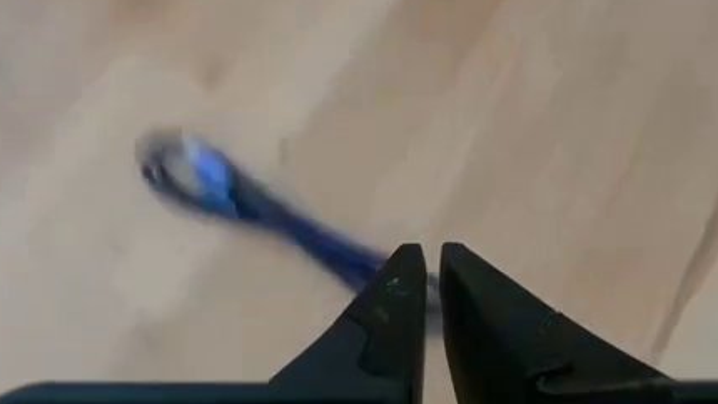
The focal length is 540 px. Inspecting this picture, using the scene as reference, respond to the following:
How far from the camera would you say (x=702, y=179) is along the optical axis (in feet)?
0.871

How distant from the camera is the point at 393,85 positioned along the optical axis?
0.886 feet

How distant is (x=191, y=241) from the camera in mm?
251

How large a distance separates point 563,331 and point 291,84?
22.2 centimetres

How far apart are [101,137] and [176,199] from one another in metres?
0.048

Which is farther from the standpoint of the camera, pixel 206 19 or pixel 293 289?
pixel 206 19

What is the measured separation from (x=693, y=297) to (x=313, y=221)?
7.29 inches

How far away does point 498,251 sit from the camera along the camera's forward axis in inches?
10.02

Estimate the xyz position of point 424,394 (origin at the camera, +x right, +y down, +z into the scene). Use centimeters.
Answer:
(2.9, 8.4, 24.0)

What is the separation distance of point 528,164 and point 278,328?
0.467ft

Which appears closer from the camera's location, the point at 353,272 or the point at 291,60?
the point at 353,272

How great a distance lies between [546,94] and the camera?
0.272 meters

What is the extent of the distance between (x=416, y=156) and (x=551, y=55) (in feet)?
0.303

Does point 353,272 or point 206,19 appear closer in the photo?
point 353,272

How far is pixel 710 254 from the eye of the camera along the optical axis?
25.8 cm

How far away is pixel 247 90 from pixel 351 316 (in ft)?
0.698

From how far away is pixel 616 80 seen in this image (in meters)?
0.275

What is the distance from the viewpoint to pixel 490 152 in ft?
0.869

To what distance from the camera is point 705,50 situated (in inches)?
11.06

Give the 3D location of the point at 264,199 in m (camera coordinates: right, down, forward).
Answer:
(-0.044, -0.001, 0.255)

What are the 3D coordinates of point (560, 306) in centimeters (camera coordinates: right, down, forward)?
(9.4, 4.8, 25.0)
